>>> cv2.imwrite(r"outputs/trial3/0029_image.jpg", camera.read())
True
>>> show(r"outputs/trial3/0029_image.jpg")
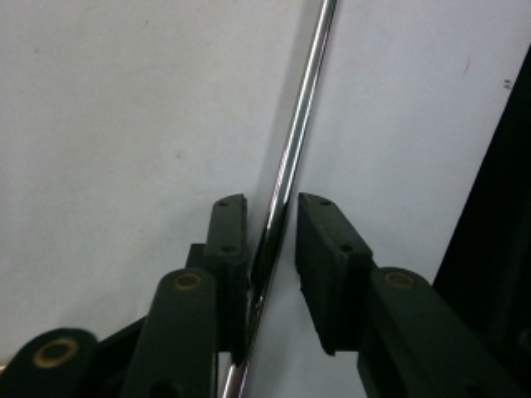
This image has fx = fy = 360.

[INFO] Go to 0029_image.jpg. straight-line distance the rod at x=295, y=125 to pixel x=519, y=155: 7.3 centimetres.
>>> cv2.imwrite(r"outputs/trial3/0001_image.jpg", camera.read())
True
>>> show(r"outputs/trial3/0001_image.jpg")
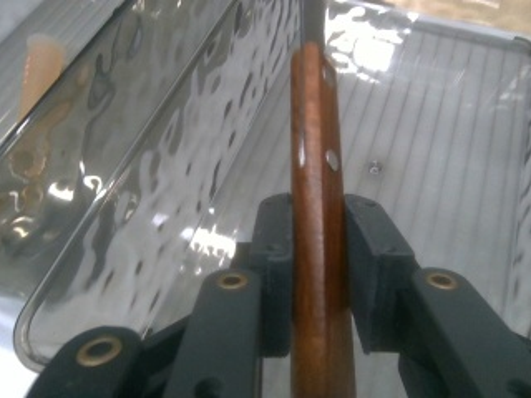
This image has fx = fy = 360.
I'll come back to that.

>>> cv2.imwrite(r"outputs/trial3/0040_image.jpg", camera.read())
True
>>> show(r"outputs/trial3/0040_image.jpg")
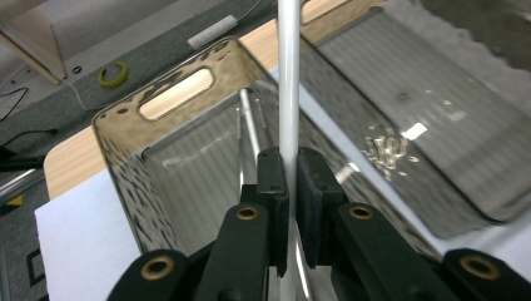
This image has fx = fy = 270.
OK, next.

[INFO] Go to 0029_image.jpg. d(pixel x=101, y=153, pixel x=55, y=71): 3.0 centimetres.
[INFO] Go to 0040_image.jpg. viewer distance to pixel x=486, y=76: 27.1 centimetres.
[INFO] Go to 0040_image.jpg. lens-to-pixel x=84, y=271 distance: 26.2 centimetres.
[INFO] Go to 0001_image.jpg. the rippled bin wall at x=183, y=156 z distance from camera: 14.6 centimetres.
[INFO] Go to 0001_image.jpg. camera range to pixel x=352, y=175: 19.3 centimetres.
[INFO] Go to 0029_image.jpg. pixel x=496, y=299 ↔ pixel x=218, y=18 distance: 12.6 centimetres.
